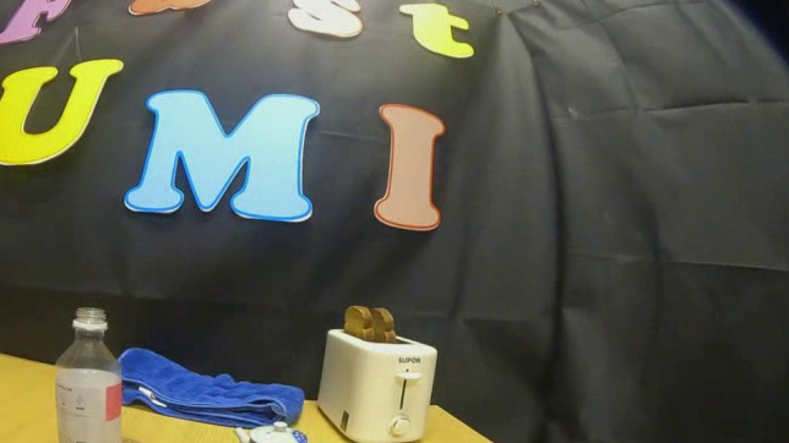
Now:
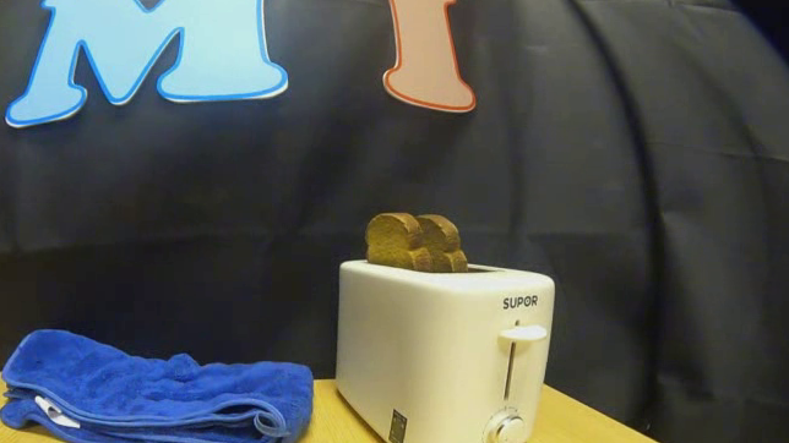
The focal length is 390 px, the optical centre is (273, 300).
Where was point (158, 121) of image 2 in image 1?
[229, 226]
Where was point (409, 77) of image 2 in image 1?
[393, 205]
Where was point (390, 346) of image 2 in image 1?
[345, 378]
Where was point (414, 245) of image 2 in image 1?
[366, 326]
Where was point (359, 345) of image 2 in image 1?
[331, 378]
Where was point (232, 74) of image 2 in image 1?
[278, 201]
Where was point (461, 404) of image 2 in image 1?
[375, 409]
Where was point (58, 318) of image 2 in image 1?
[144, 342]
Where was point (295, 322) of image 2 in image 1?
[296, 362]
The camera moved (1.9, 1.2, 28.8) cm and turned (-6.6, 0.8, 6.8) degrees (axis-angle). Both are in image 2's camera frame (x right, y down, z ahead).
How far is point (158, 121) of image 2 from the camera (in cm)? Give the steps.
Same point in image 1: (229, 226)
Lens distortion: too large to triangulate
Depth ~ 38.9 cm
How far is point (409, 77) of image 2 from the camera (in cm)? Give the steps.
Same point in image 1: (393, 205)
Lens distortion: too large to triangulate
Depth ~ 42.7 cm
